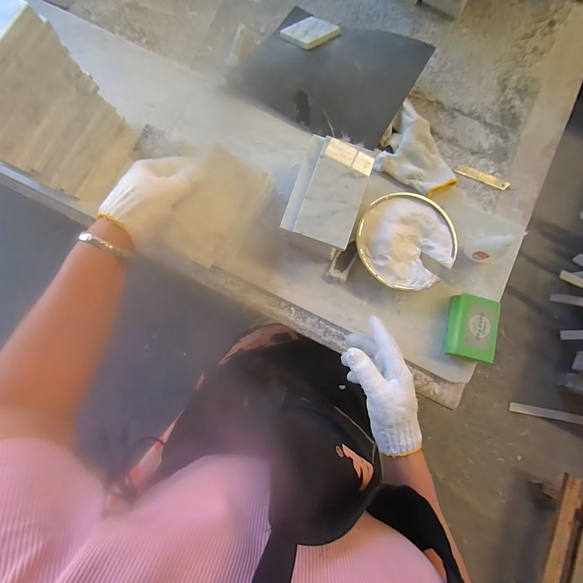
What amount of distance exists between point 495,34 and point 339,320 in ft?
2.02

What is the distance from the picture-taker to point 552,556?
1.18 m

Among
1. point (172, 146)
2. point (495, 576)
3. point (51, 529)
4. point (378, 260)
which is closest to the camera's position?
point (51, 529)

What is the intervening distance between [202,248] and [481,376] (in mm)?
1473

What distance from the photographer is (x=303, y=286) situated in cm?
47.4

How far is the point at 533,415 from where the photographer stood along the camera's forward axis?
132.1 centimetres

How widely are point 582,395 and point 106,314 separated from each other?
69.79 inches

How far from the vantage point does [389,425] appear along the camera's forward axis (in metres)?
0.34

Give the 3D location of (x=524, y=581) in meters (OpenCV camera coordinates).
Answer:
(0.916, 1.143, 1.159)

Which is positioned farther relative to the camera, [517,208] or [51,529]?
[517,208]

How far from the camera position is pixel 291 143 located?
1.636 ft

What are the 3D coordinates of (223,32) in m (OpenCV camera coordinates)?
(-0.123, -0.468, 0.532)

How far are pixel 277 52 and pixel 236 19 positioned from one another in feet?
0.39

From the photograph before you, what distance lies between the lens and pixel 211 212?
380mm

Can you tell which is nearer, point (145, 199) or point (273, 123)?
point (145, 199)

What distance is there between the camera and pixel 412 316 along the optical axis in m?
0.47

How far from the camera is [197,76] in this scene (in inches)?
20.28

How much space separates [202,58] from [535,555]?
1997 mm

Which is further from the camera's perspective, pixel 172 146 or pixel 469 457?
pixel 469 457

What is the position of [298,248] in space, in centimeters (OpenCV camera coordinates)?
(1.1, -6.9, 47.3)

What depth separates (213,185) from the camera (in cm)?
38.0

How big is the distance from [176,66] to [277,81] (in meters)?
0.19

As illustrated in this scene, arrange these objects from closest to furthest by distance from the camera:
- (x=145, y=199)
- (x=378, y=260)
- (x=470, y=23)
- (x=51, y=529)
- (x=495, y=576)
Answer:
1. (x=51, y=529)
2. (x=145, y=199)
3. (x=378, y=260)
4. (x=470, y=23)
5. (x=495, y=576)
